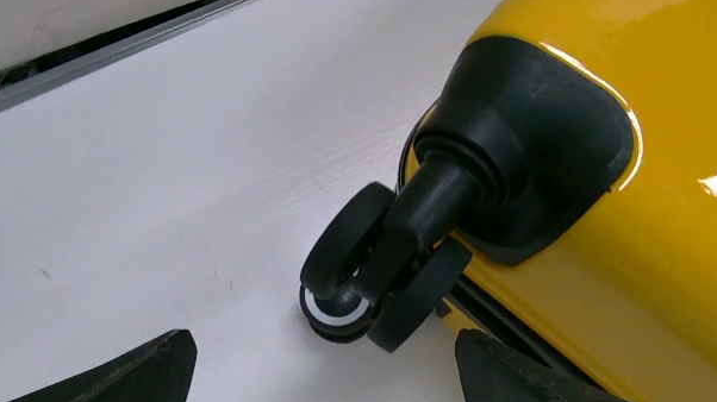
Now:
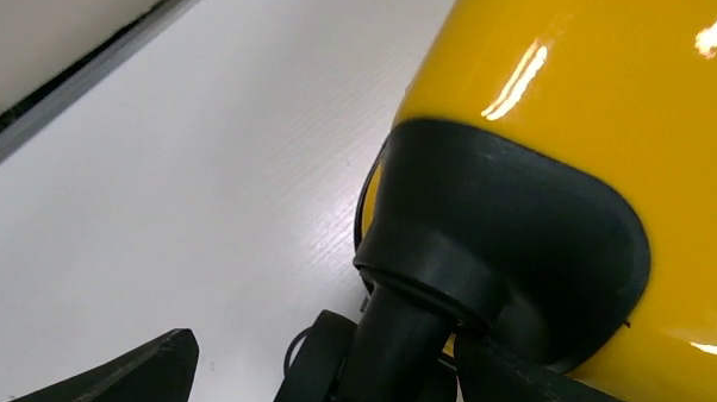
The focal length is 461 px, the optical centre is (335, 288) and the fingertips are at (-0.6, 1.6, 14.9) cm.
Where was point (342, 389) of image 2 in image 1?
[385, 222]
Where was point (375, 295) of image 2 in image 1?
[425, 163]
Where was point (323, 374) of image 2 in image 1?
[365, 219]
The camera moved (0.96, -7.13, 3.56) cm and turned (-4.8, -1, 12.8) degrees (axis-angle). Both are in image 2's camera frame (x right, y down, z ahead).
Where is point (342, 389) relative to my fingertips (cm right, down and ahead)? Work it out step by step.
In image 1: (385, 222)
Lens distortion: small
With the camera's turn undone = (385, 222) rotated by (4.8, 1, -12.8) degrees = (373, 172)
Disparity in y = 172 - 389 = -217 px
Pixels from centre = 172 - 288 = -116 px
Depth = (focal length · move down - pixels from centre · move ahead) / disparity = (461 · (-7.13) - (-116) · 3.56) / (-217) = (-3286.93 - (-412.96)) / (-217) = -2873.97 / (-217) = 13.2 cm
Right of the camera = (x - centre x) · depth / focal length = (342 - 335) · 13.2 / 461 = 0.2 cm
Down from the camera = (y - centre y) · depth / focal length = (389 - 288) · 13.2 / 461 = 2.9 cm
Offset = (right, down, depth) - fingertips = (0.2, 2.9, 13.2) - (-0.6, 1.6, 14.9) = (0.8, 1.3, -1.7) cm
Between the fingers? yes
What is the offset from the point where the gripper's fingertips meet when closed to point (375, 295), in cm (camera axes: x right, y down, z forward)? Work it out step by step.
In image 1: (425, 163)
Lens distortion: small
With the camera's turn undone = (425, 163) rotated by (4.8, 1, -12.8) degrees = (401, 102)
Disparity in y = 102 - 295 = -193 px
Pixels from centre = 102 - 288 = -186 px
Depth = (focal length · move down - pixels from centre · move ahead) / disparity = (461 · (-7.13) - (-186) · 3.56) / (-193) = (-3286.93 - (-662.16)) / (-193) = -2624.77 / (-193) = 13.6 cm
Right of the camera = (x - centre x) · depth / focal length = (375 - 335) · 13.6 / 461 = 1.2 cm
Down from the camera = (y - centre y) · depth / focal length = (295 - 288) · 13.6 / 461 = 0.2 cm
Offset = (right, down, depth) - fingertips = (1.2, 0.2, 13.6) - (-0.6, 1.6, 14.9) = (1.8, -1.4, -1.3) cm
Between the fingers? no
